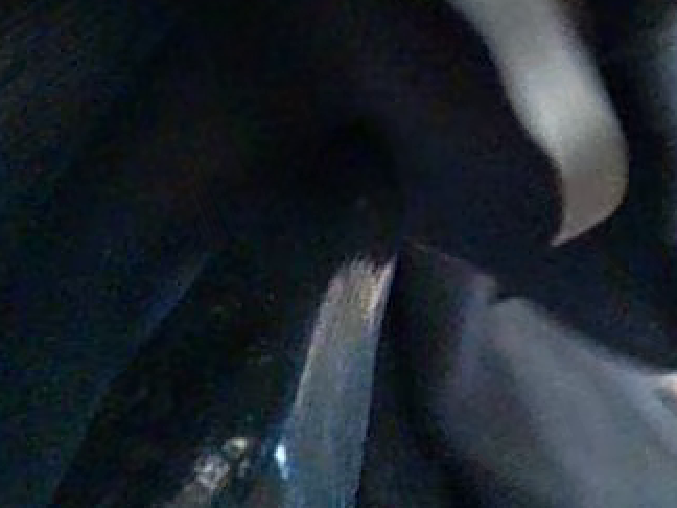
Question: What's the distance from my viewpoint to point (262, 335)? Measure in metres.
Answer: 0.066 metres

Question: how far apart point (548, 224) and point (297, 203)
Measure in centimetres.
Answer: 2.8 centimetres

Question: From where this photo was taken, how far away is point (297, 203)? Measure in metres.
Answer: 0.080 metres

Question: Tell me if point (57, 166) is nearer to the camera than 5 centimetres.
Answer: no

